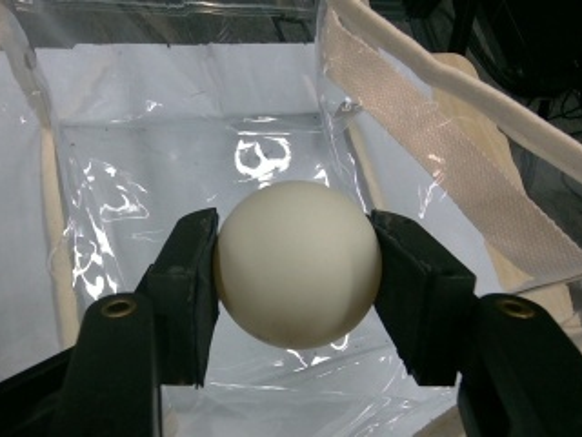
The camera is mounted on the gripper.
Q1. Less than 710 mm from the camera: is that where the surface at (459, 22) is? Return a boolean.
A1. False

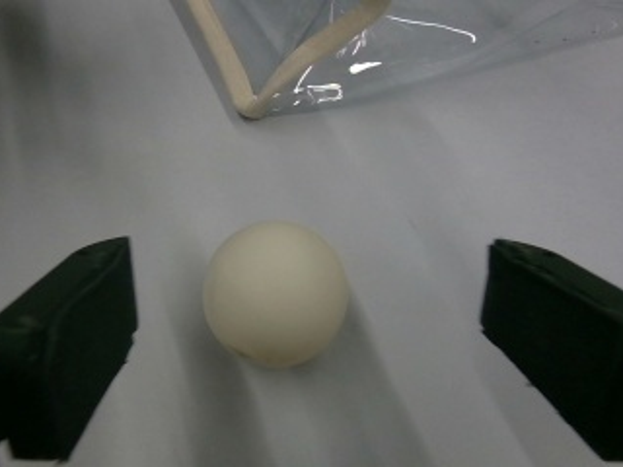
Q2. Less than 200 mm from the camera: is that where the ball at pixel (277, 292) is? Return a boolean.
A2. True

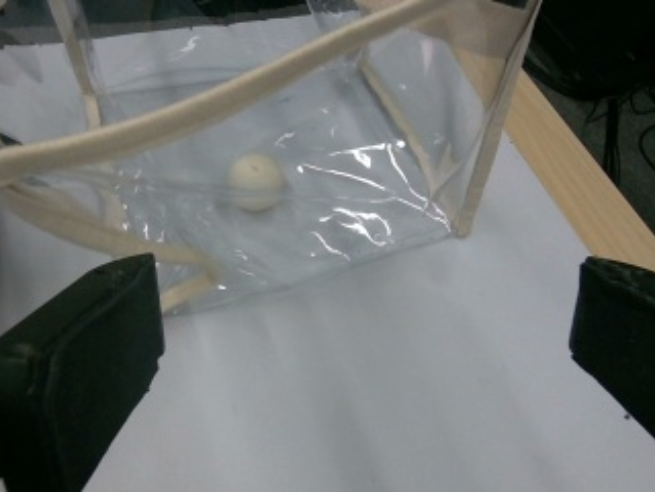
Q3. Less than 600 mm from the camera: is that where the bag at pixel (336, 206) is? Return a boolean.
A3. True

